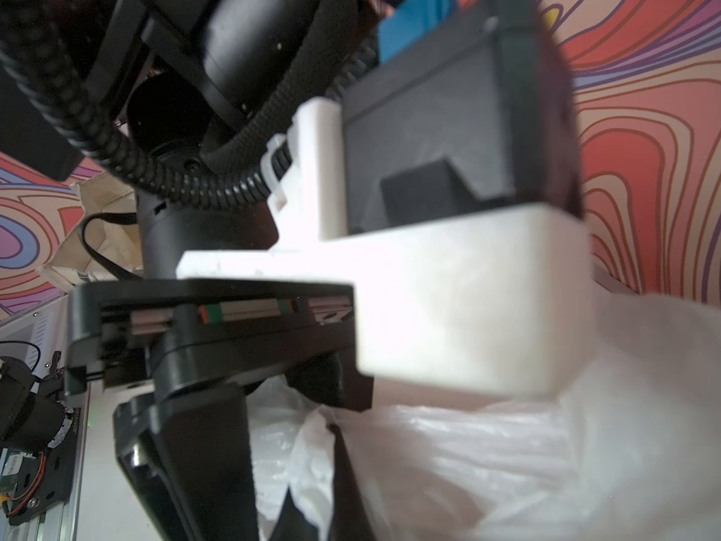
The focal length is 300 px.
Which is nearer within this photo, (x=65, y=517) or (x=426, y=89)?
(x=426, y=89)

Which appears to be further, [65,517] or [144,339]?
[65,517]

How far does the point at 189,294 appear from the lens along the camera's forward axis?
0.07m

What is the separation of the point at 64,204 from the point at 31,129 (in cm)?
59.3

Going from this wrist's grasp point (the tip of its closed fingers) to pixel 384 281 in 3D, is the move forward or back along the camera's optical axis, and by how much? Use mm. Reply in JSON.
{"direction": "back", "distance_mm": 49}

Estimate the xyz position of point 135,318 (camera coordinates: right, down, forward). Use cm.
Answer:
(-5.2, 1.0, 6.4)

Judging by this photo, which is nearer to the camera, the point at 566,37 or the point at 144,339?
the point at 144,339

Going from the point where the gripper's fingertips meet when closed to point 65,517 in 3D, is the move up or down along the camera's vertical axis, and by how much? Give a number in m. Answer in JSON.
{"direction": "down", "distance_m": 0.233}

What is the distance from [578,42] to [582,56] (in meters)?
0.02

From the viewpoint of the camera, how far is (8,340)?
50.0 centimetres

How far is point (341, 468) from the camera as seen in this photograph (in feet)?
0.24

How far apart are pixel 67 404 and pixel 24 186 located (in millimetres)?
351

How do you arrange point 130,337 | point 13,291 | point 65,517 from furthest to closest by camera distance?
point 13,291 → point 65,517 → point 130,337

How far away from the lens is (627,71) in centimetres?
36.2

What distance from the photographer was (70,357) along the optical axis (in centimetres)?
5.8

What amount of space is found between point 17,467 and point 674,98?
871 mm

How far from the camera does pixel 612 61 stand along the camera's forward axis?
0.37 m

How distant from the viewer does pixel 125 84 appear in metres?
0.09

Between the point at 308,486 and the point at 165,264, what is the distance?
0.251 ft

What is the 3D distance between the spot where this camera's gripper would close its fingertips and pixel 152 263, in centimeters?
7.9

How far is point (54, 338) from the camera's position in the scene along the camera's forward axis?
486mm

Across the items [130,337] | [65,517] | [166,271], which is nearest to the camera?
[130,337]

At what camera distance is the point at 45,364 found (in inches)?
17.81

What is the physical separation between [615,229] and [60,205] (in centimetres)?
87.4

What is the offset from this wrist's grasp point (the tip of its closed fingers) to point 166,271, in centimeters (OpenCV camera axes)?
(-5.2, -5.0, 0.0)

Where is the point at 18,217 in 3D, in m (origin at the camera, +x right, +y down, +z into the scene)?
(-0.603, -0.088, 0.461)

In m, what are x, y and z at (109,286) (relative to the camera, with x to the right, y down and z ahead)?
(-0.058, 0.003, 0.063)
